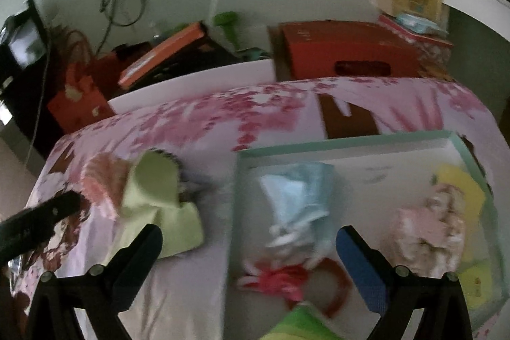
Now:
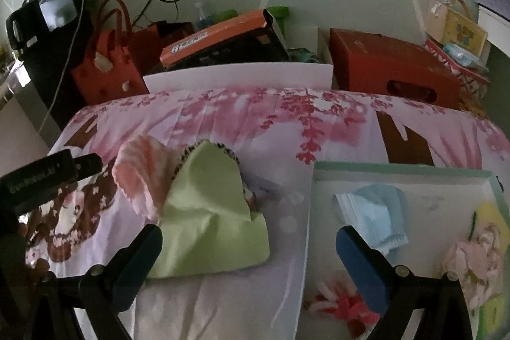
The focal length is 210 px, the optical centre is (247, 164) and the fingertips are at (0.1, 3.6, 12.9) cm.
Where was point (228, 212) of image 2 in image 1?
[167, 206]
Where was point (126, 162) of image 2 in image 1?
[87, 176]
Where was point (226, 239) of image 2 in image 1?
[168, 228]
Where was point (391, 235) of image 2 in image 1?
[304, 207]
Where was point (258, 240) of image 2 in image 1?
[192, 227]
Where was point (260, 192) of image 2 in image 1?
[195, 185]
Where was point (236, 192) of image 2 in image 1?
[172, 188]
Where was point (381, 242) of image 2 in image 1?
[297, 216]
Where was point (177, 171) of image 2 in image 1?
[127, 178]
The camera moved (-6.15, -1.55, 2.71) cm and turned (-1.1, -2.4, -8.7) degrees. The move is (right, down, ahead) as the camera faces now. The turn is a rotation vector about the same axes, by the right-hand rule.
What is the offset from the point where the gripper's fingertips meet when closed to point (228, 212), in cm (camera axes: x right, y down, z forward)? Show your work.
Match in image 1: (167, 206)
Lens distortion: too large to triangulate
Depth ≈ 16.0 cm
Right of the camera = (x - centre x) * depth / focal length = (228 - 247) * 16.0 / 210 = -1.4 cm
Down from the camera = (y - centre y) * depth / focal length = (212 - 164) * 16.0 / 210 = 3.7 cm
From the fingertips = (right, down, depth) - fingertips = (-1.4, 3.7, 16.0) - (0.1, 3.6, 12.9) = (-1.5, 0.1, 3.1) cm
Would the fingertips close on that exact spot? no
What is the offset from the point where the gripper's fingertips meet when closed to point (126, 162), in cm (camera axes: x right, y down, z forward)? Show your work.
Match in image 1: (87, 176)
Lens distortion: too large to triangulate
Depth ≈ 16.1 cm
Right of the camera ≈ -10.6 cm
Down from the camera ≈ -0.2 cm
From the fingertips = (right, down, depth) - fingertips = (-10.6, -0.2, 16.1) - (0.1, 3.6, 12.9) = (-10.7, -3.8, 3.2) cm
Would the fingertips close on that exact spot? no
